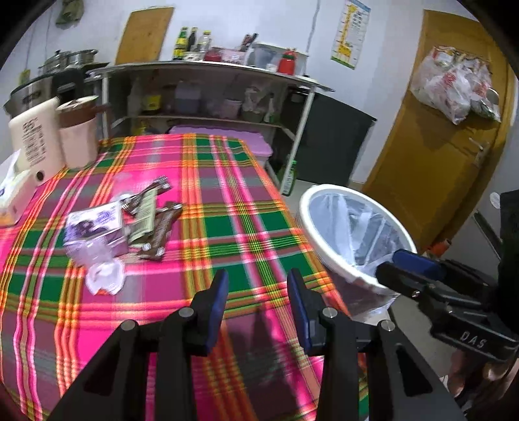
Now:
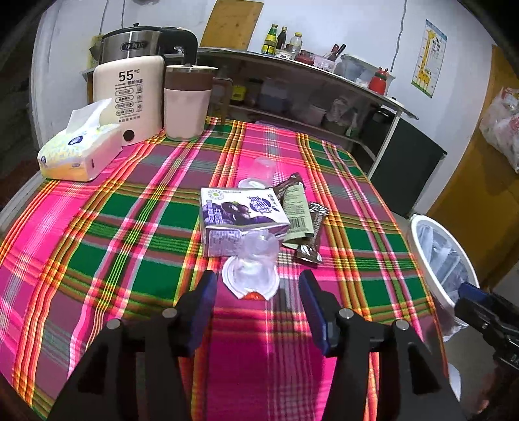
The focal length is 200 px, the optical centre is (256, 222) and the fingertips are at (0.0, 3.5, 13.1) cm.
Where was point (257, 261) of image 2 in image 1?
[112, 263]
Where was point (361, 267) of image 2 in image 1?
[215, 254]
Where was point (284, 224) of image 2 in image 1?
[116, 230]
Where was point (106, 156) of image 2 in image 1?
[25, 199]
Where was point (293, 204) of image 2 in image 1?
[144, 208]
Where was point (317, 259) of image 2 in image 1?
[156, 254]
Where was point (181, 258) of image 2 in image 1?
[66, 270]
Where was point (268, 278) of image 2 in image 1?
[117, 276]
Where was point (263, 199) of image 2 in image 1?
[107, 212]
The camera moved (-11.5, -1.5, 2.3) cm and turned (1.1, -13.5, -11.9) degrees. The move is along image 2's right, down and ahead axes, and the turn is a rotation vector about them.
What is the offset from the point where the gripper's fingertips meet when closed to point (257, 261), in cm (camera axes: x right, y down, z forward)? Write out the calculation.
Match in image 1: (112, 263)
Lens distortion: too large to triangulate
Depth by eye ≈ 16.3 cm
Right of the camera = (x - centre x) * depth / focal length = (257 - 256) * 16.3 / 200 = 0.1 cm
Down from the camera = (y - centre y) * depth / focal length = (261 - 222) * 16.3 / 200 = 3.2 cm
Offset = (right, down, depth) - fingertips = (0.1, 3.2, 16.3) - (0.0, 3.5, 13.1) = (0.1, -0.3, 3.2) cm
Between the fingers? no
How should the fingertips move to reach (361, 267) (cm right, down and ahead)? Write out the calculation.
Match in image 1: (215, 254)
Lens distortion: too large to triangulate
Depth by eye ≈ 19.1 cm
Right of the camera ≈ 11.4 cm
Down from the camera ≈ 4.8 cm
Offset = (right, down, depth) - fingertips = (11.4, 4.8, 19.1) - (0.0, 3.5, 13.1) = (11.4, 1.3, 6.0) cm
Between the fingers? no
